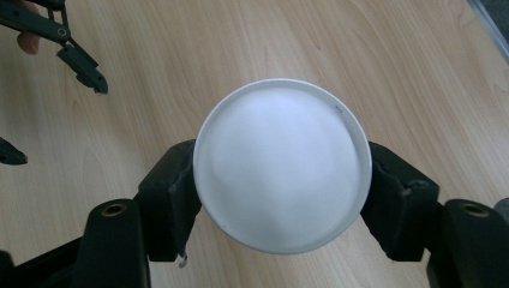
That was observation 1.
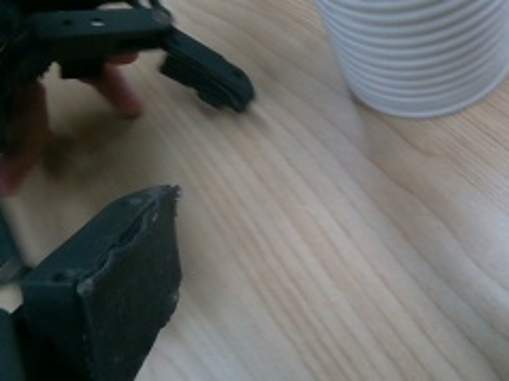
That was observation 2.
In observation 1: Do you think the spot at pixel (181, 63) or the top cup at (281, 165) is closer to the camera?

the top cup at (281, 165)

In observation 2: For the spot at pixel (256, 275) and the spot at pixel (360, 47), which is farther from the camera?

the spot at pixel (256, 275)

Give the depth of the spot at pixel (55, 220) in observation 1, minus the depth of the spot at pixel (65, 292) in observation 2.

20.2 cm

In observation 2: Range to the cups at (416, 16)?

12.6 cm

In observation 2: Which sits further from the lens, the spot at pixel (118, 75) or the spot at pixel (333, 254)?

the spot at pixel (118, 75)

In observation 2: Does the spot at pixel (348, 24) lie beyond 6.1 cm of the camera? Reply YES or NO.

YES

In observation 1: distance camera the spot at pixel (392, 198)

7.3 cm

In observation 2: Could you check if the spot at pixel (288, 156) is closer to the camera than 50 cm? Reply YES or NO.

YES

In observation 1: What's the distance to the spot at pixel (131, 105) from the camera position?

29.1 cm

